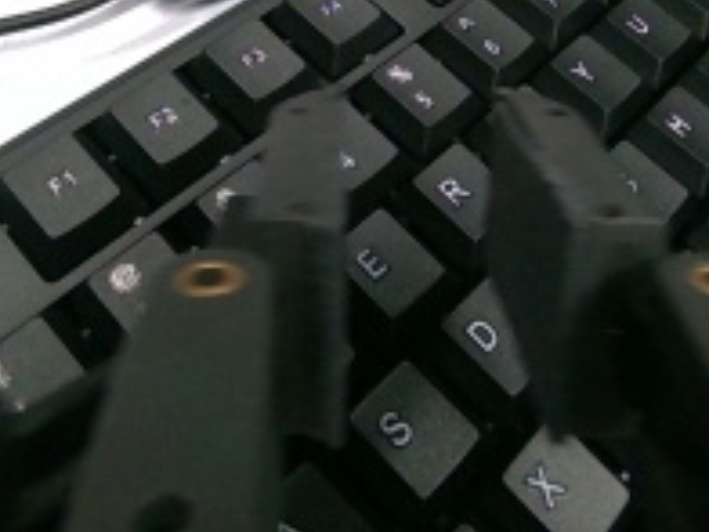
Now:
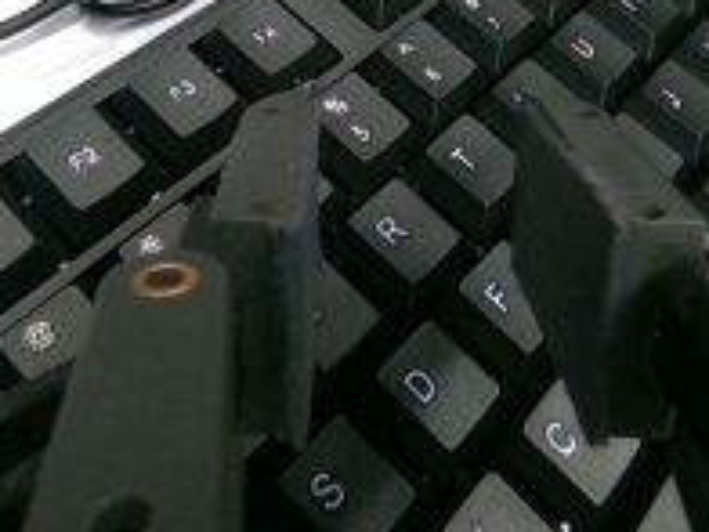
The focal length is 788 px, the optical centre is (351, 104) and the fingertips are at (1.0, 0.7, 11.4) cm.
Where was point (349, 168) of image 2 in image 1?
[411, 133]
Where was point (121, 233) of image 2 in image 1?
[197, 188]
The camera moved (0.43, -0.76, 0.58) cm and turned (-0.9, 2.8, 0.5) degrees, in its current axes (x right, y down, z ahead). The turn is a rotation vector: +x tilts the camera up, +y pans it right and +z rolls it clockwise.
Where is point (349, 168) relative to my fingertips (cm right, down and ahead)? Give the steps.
Same point in image 1: (411, 133)
Lens distortion: small
Without the rotation = (411, 133) rotated by (0.9, -2.8, -0.5) degrees = (373, 120)
Parallax in y = 120 - 168 = -48 px
Pixels from centre = 120 - 104 = 16 px
Depth = (focal length * move down - pixels from centre * move ahead) / parallax = (788 * (-0.76) - 16 * 0.58) / (-48) = (-598.88 - 9.28) / (-48) = -608.16 / (-48) = 12.7 cm
Right of the camera = (x - centre x) * depth / focal length = (349 - 351) * 12.7 / 788 = 0.0 cm
Down from the camera = (y - centre y) * depth / focal length = (168 - 104) * 12.7 / 788 = 1.0 cm
Offset = (right, down, depth) - fingertips = (0.0, 1.0, 12.7) - (1.0, 0.7, 11.4) = (-1.0, 0.3, 1.3) cm
Between the fingers? maybe
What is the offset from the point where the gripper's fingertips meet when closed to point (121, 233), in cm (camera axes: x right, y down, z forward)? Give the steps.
Same point in image 1: (197, 188)
Lens distortion: small
Without the rotation = (197, 188) rotated by (0.9, -2.8, -0.5) degrees = (158, 178)
Parallax in y = 178 - 233 = -55 px
Pixels from centre = 178 - 104 = 74 px
Depth = (focal length * move down - pixels from centre * move ahead) / parallax = (788 * (-0.76) - 74 * 0.58) / (-55) = (-598.88 - 42.92) / (-55) = -641.8 / (-55) = 11.7 cm
Right of the camera = (x - centre x) * depth / focal length = (121 - 351) * 11.7 / 788 = -3.4 cm
Down from the camera = (y - centre y) * depth / focal length = (233 - 104) * 11.7 / 788 = 1.9 cm
Offset = (right, down, depth) - fingertips = (-3.4, 1.9, 11.7) - (1.0, 0.7, 11.4) = (-4.4, 1.2, 0.3) cm
Between the fingers? maybe
